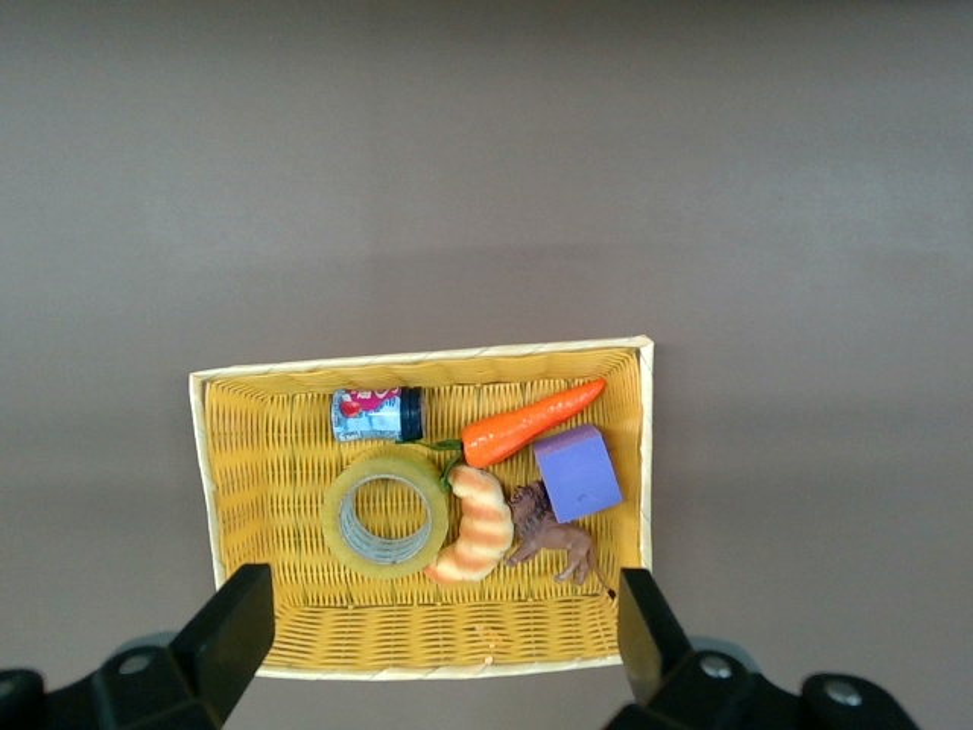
> If a pointer landed on the tape near [373, 555] when it was meant for the purple block near [572, 457], which direction would correct it, left or right?
right
> If the tape near [373, 555] and the purple block near [572, 457] swapped places, which way would the tape near [373, 555] have to move across the image, right or left?
right
